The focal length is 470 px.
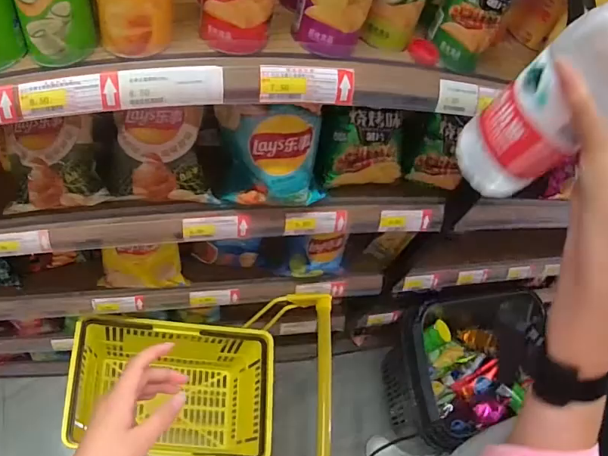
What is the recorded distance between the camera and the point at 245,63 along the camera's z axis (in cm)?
44.4

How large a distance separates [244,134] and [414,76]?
0.273 m

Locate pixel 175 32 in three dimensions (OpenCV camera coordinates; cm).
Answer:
(-10.9, -18.6, 39.9)

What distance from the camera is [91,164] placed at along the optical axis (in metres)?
0.557

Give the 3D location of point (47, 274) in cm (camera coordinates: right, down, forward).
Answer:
(-48.1, 8.2, 78.2)

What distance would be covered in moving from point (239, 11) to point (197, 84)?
3.13 inches

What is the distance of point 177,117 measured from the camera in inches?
21.43

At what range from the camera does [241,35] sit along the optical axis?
0.397m

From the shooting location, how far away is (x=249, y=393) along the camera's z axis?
3.277 ft

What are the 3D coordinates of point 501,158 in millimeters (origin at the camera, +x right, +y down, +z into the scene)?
(148, -53, 320)

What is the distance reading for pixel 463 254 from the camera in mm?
1008

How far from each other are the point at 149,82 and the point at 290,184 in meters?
0.255

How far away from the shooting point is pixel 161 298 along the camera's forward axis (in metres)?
0.857

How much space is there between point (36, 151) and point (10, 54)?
0.615 ft

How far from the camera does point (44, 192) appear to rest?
0.525 m

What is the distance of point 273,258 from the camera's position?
899 millimetres
